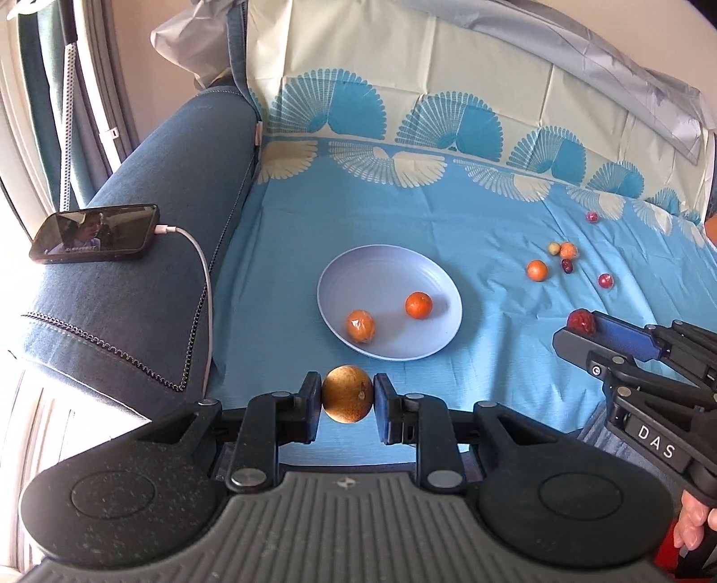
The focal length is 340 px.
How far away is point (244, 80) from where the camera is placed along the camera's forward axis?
0.59 meters

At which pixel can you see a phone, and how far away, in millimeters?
(96, 233), 271 millimeters

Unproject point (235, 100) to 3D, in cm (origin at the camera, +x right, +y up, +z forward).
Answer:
(-24.1, 42.0, 58.3)

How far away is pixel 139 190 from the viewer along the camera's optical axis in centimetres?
33.4

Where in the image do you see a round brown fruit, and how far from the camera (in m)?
(347,400), 0.131 m

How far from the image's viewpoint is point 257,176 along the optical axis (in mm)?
646

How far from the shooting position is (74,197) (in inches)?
23.98

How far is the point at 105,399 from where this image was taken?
221 millimetres

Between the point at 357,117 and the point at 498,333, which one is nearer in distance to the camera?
the point at 498,333

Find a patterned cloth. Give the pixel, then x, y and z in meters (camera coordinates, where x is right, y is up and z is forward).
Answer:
(448, 215), at (0.188, 0.160, 0.601)

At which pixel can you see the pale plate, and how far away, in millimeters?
[334, 273], 462 millimeters

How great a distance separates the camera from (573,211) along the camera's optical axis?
0.67 meters

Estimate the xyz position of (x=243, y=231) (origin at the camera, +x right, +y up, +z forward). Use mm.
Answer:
(-176, 114, 525)

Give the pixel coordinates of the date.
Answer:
[581,321]

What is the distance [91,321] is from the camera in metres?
0.23

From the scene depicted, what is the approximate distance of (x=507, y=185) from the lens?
694 mm

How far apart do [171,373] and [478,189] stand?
2.212 feet

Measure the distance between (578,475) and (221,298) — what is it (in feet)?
1.43

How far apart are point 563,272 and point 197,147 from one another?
2.192 feet

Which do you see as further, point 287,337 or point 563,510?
point 287,337

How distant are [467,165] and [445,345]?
1.687 ft

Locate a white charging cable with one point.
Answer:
(210,318)

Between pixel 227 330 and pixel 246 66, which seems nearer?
pixel 227 330
